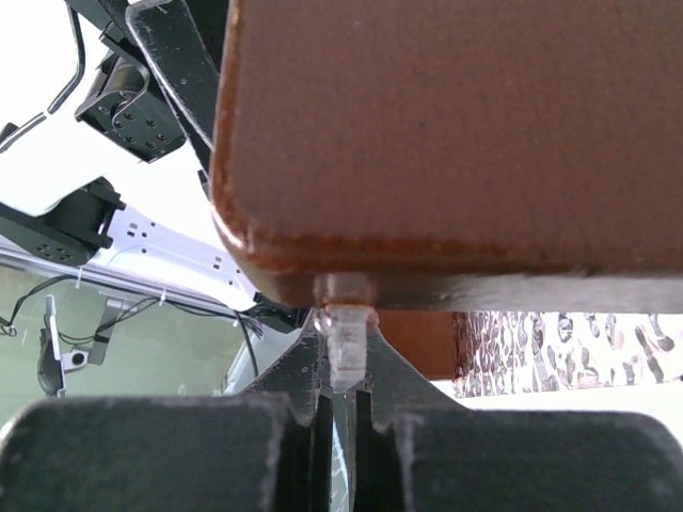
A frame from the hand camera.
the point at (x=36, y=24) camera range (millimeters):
678
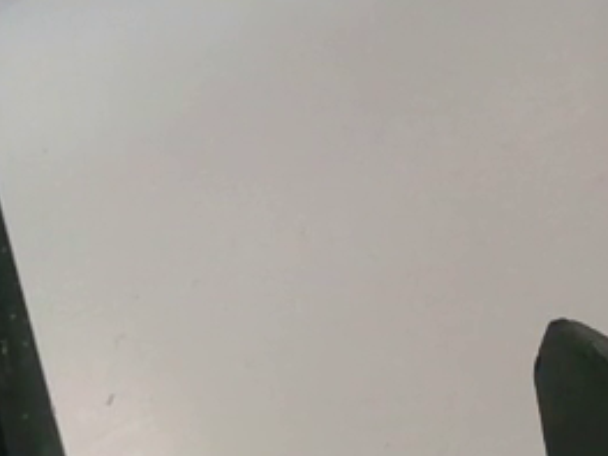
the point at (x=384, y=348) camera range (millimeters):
413
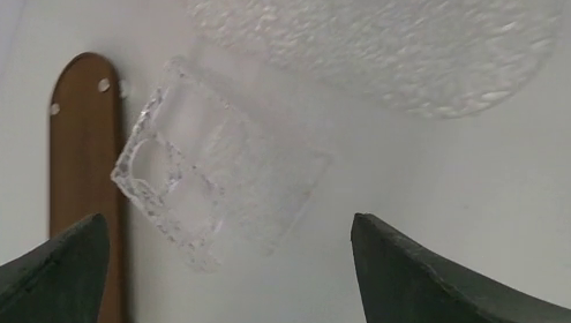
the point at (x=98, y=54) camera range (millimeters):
451
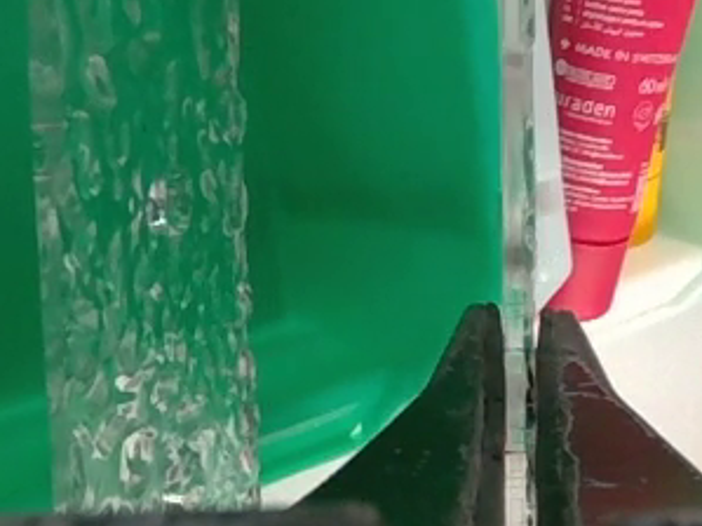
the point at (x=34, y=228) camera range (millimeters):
221
